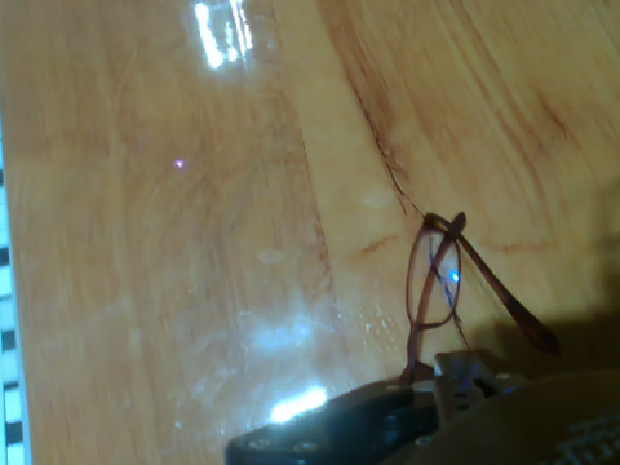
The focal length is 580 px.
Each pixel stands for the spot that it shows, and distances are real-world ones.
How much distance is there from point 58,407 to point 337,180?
18.3cm

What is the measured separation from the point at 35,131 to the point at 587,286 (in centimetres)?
31.1

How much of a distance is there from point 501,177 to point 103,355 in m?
0.228

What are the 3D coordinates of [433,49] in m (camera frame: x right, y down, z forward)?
(0.070, -0.104, 0.327)

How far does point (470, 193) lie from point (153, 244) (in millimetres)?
172

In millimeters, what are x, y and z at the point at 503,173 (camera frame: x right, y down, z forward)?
(103, -32, 306)

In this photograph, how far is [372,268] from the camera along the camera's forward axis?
0.996 ft

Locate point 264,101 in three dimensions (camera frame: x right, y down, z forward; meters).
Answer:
(-0.026, -0.074, 0.332)

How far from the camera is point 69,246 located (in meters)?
0.326

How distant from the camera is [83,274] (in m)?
0.321

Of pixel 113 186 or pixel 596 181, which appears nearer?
pixel 596 181

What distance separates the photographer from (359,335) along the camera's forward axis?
0.297m

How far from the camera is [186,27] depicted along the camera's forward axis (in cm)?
34.8

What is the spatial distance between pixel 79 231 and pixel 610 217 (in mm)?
282

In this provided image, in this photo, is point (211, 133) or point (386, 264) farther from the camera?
point (211, 133)

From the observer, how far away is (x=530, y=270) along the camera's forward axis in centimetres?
29.4

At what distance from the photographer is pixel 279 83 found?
33.3cm

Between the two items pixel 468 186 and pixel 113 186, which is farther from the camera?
pixel 113 186

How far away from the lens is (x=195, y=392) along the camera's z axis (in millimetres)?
301

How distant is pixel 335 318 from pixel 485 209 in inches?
3.84

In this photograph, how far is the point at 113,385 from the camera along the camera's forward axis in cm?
30.6
